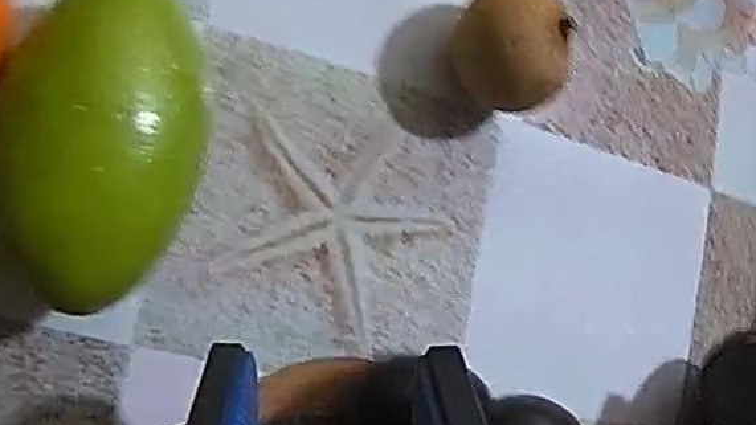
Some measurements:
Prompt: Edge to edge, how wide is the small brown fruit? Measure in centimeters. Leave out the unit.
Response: 2.6

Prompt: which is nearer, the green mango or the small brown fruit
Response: green mango

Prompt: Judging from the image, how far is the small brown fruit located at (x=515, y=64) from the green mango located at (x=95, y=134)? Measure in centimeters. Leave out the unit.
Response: 8.0

